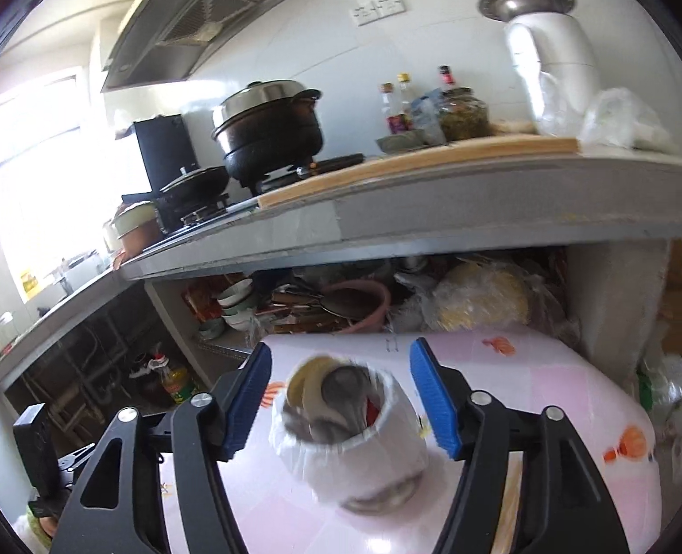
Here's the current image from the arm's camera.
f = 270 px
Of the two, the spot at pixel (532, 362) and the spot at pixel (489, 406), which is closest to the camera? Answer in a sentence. The spot at pixel (489, 406) is the nearer one.
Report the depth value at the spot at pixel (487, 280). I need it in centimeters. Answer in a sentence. It's 45.2 cm away.
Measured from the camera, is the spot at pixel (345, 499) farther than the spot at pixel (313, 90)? Nope
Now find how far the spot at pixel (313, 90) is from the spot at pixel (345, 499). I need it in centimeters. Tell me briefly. 70.1 cm
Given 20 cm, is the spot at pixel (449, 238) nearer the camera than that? Nope
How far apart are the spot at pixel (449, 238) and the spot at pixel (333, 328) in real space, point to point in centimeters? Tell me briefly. 40.1 cm or so.
